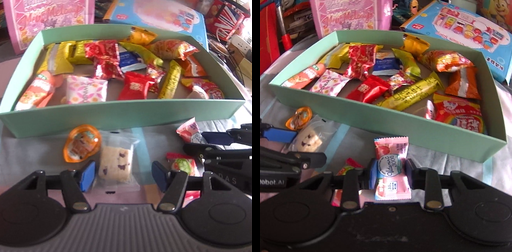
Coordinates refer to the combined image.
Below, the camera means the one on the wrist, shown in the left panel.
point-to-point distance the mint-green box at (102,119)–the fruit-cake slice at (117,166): 6cm
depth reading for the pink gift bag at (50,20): 24cm
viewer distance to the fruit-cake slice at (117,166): 15cm
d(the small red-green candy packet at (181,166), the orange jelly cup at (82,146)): 12cm
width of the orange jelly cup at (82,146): 5cm
